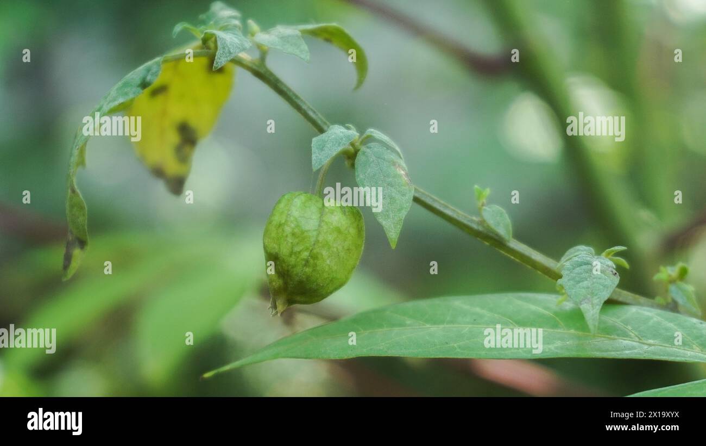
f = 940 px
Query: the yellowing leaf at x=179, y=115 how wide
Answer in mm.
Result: 20
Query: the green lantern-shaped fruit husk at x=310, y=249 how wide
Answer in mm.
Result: 19
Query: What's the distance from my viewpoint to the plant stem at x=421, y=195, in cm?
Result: 18.9
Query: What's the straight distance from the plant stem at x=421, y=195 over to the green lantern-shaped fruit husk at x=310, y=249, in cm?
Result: 2.5
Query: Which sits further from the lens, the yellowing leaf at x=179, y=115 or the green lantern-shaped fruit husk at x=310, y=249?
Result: yellowing leaf
